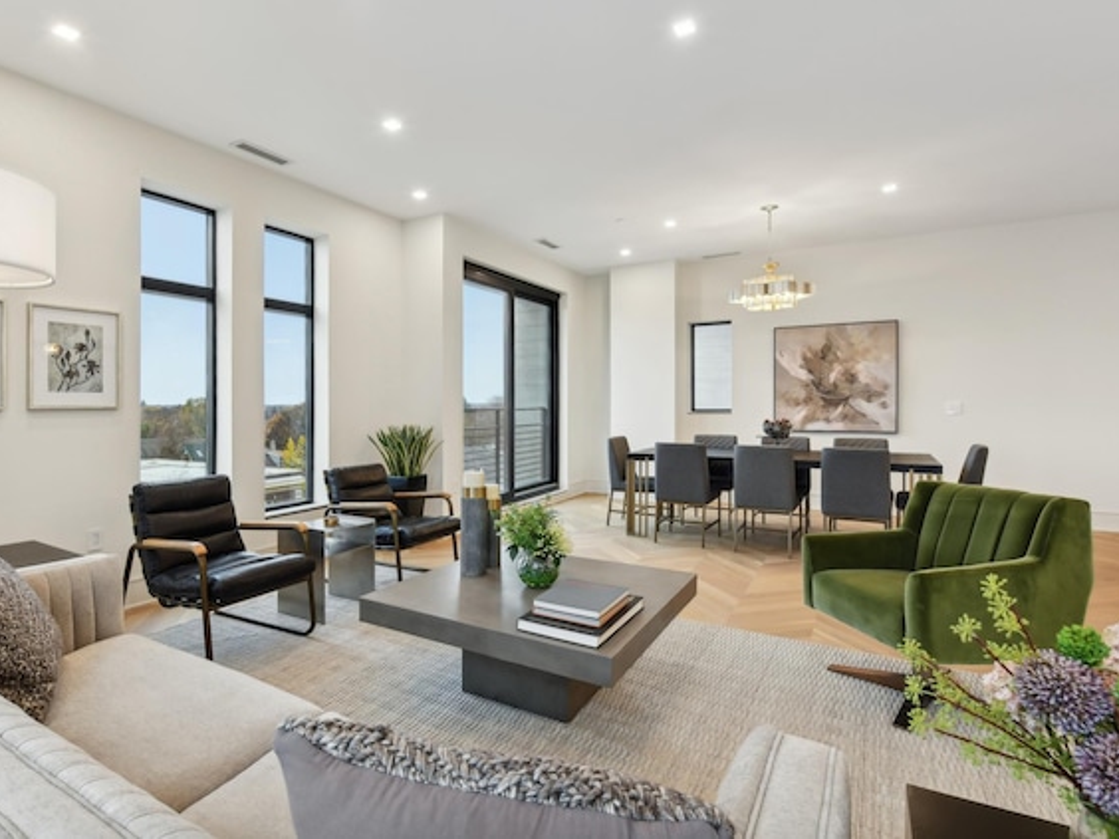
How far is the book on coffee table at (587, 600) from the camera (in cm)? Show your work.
Endpoints: (537, 595), (621, 608)
Physical span ≈ 30.1 cm
Apparent span = √((621 − 537)² + (608 − 595)²) = 85 px
Focal length ≈ 620 px
Distance from the camera = focal length × physical span / apparent span = 620 × 30.1 / 85 = 219.6 cm
